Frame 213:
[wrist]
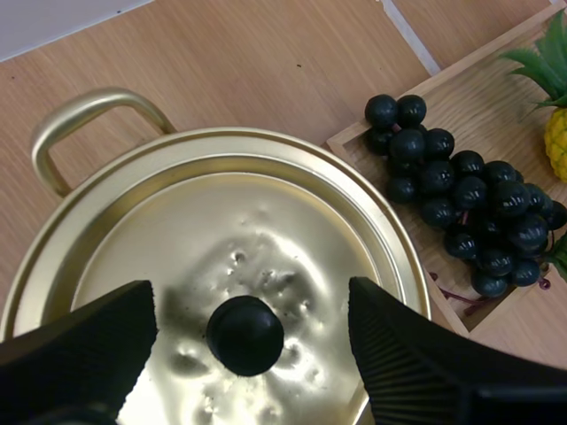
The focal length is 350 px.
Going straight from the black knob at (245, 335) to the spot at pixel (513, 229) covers 169 millimeters.
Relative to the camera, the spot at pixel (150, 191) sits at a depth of 145 millimeters.
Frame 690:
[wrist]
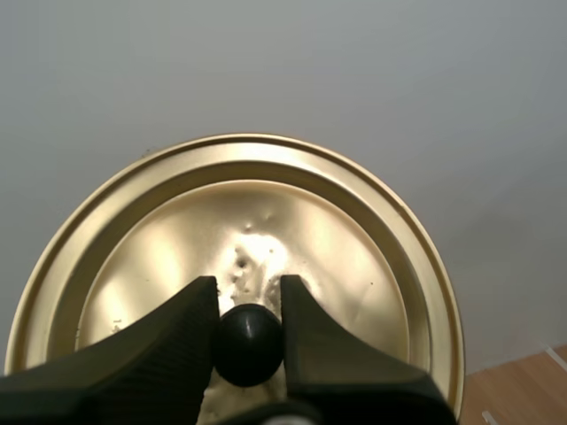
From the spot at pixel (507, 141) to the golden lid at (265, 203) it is 313 millimeters.
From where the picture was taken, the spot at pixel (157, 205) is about 166 millimeters away.
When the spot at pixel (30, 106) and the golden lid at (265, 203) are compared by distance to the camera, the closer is the golden lid at (265, 203).
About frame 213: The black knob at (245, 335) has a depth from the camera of 115 millimeters.
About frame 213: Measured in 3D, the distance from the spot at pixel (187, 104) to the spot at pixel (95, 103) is 108 millimeters.
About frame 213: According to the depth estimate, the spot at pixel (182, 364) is 132 millimeters from the camera.
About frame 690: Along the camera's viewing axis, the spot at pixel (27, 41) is 225 millimeters out.
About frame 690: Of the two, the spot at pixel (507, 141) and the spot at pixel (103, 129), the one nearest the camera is the spot at pixel (103, 129).
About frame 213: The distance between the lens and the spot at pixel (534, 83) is 290 millimeters.
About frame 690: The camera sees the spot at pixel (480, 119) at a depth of 337 millimeters.
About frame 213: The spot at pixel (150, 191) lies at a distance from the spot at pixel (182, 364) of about 71 millimeters.
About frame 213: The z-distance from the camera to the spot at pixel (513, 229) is 198 millimeters.
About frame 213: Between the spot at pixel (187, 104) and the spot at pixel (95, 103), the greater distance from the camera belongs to the spot at pixel (187, 104).
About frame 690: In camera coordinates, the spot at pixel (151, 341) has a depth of 76 millimeters.
